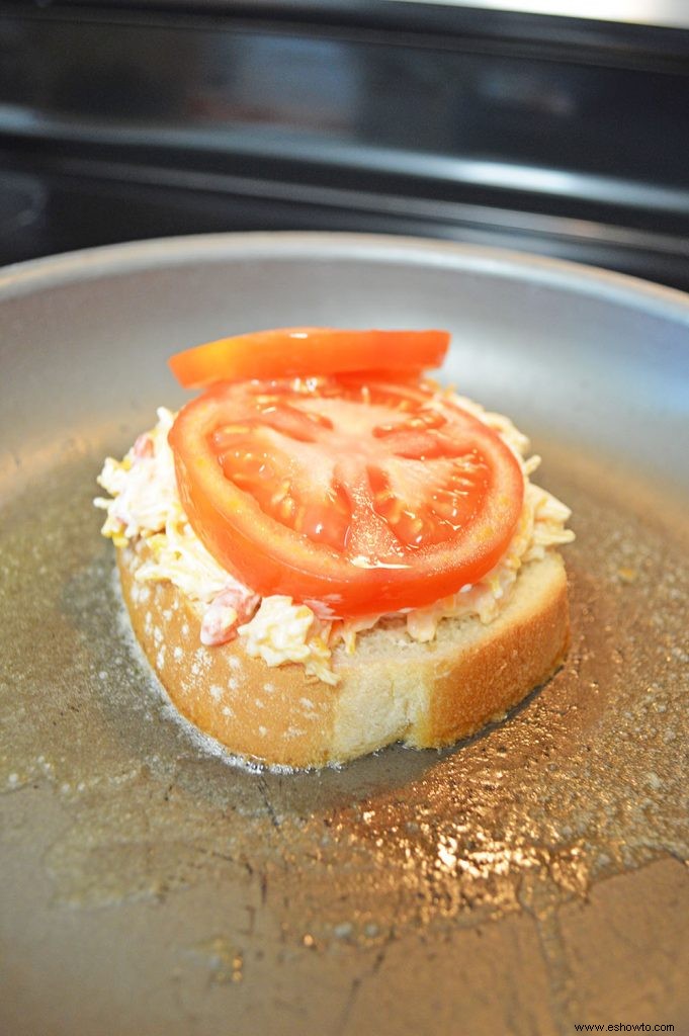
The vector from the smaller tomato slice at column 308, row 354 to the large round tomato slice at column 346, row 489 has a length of 5 cm.
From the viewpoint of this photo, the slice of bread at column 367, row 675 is 30 cm away.
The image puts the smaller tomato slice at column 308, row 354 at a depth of 33 cm.
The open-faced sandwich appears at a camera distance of 29 cm.
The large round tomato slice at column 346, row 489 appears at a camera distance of 30 cm.
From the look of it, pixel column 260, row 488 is 30 cm from the camera.
